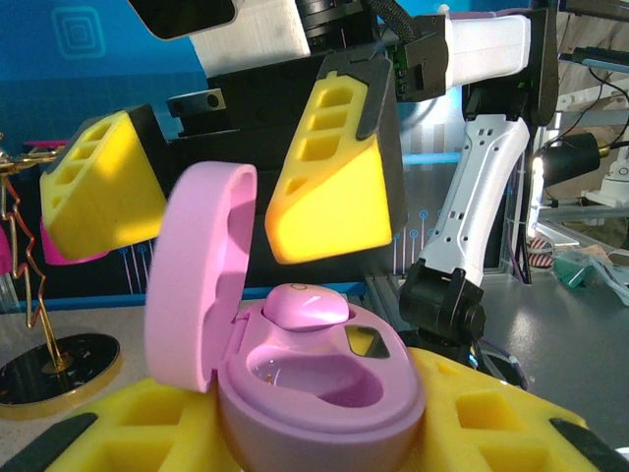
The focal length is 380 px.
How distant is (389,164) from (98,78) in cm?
71.5

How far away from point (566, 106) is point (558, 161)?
0.615ft

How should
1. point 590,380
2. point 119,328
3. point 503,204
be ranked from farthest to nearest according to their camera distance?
point 503,204, point 119,328, point 590,380

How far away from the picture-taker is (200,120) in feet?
0.613

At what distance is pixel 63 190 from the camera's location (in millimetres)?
136

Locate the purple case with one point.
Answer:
[325, 393]

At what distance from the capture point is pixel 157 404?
75 mm

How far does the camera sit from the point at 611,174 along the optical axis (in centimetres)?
110.9

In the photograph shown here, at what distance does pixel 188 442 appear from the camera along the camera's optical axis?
6.2cm

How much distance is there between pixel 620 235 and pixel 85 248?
1.384 meters

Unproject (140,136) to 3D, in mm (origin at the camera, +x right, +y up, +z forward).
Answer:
(-76, 43, 165)

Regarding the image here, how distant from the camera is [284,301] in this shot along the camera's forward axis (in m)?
0.091

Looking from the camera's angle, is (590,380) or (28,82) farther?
(28,82)

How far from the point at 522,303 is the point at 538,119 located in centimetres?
35.3

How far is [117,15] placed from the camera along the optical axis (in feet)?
2.049

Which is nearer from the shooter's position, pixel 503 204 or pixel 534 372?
pixel 534 372

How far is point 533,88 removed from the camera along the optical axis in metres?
0.411

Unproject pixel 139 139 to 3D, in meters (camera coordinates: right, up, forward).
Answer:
(-0.076, 0.042, 0.164)
